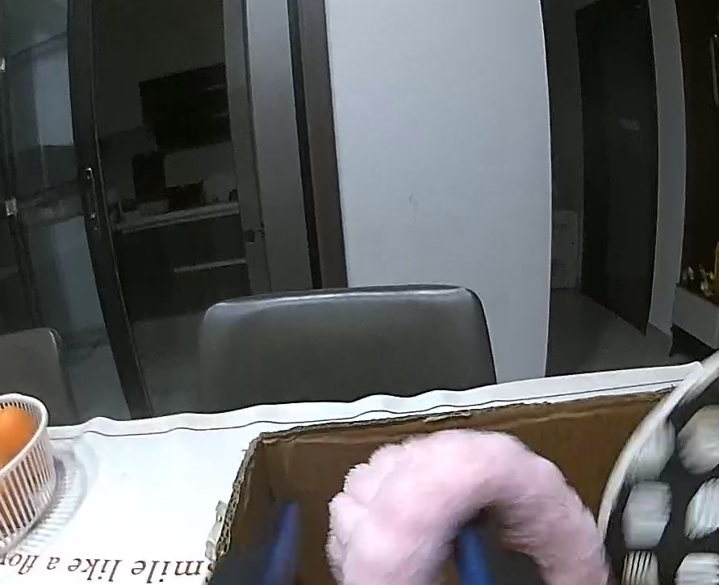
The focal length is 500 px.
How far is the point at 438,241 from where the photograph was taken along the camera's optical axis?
4.427 ft

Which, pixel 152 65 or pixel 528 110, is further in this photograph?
pixel 152 65

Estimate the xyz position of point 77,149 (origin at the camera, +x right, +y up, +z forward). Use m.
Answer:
(-0.859, 0.476, 1.315)

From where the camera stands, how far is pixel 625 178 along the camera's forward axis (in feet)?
8.911

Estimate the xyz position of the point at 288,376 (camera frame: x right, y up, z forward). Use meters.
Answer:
(-0.086, -0.100, 0.592)

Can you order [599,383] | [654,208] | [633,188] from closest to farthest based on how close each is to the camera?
[599,383]
[654,208]
[633,188]

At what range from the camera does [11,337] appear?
615 mm

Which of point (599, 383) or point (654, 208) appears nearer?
point (599, 383)

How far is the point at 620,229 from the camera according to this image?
283.2 cm

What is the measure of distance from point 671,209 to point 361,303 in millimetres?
2339

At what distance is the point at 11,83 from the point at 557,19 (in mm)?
3296

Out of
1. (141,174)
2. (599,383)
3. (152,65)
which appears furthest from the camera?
(141,174)

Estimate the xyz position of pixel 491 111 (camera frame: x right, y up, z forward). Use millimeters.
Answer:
(347, 504, 1259)

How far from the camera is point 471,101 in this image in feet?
4.111

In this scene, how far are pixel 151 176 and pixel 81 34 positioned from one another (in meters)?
2.148

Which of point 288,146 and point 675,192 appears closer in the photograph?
point 288,146

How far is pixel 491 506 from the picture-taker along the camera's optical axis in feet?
0.335

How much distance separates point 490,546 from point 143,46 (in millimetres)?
3698

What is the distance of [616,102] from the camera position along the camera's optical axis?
267.2 centimetres

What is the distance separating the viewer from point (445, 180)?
1.307m

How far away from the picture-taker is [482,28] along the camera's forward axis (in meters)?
1.198

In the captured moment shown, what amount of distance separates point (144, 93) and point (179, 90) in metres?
0.268

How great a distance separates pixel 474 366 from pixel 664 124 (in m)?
2.404
